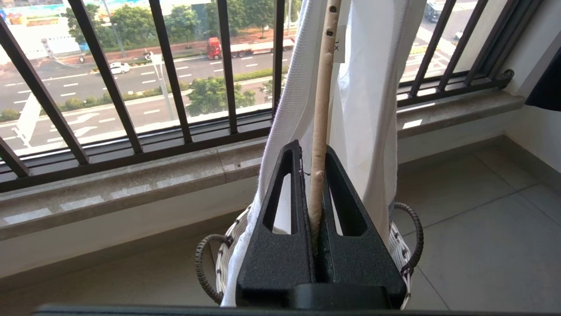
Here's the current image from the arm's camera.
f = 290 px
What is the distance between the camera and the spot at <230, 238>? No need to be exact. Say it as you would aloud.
Twenty-four inches

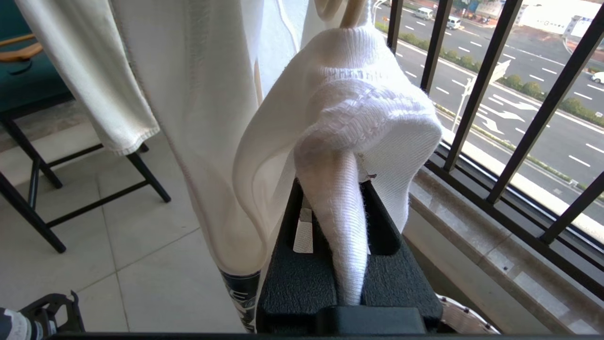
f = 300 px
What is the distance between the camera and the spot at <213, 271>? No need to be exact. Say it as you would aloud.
Forty-two inches

